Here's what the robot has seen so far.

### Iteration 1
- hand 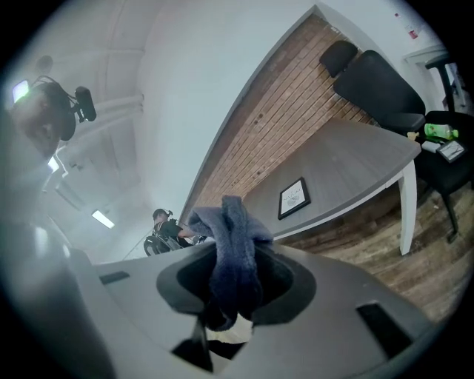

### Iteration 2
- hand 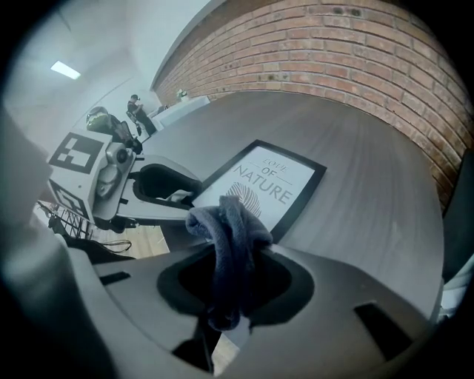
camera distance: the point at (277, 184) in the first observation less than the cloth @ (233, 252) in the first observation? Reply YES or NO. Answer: NO.
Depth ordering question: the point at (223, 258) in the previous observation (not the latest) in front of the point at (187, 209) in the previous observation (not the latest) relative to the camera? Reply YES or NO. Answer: YES.
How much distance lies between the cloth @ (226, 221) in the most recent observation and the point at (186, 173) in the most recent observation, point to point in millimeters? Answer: 117
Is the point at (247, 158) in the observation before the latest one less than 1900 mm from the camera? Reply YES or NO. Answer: YES.
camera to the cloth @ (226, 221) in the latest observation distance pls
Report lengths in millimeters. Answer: 89
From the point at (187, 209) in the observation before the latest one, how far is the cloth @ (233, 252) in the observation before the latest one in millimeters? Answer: 2713
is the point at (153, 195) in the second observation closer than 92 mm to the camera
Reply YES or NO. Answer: NO.
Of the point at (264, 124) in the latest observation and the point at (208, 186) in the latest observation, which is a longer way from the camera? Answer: point at (264, 124) in the latest observation
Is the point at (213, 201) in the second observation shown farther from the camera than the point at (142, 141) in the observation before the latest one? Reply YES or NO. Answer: NO.
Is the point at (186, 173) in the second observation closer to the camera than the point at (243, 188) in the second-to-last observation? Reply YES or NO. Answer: YES.
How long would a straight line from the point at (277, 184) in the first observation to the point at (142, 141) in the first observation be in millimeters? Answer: 2318
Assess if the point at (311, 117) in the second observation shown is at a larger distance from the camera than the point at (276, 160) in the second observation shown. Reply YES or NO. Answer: YES.
